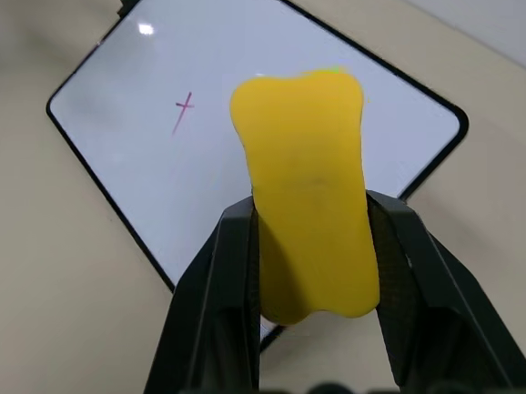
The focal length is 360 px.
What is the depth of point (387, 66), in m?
0.218
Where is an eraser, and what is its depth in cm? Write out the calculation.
Position in the image: (308, 194)
Edge pixels: (293, 77), (321, 310)
Apparent size = √((321 - 293)² + (310 - 77)²) = 235 px
Actual size ≈ 5.9 cm
Depth = focal length × actual size / apparent size = 360 × 5.9 / 235 = 9.0 cm
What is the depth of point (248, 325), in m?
0.063
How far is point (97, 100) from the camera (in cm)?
29.1
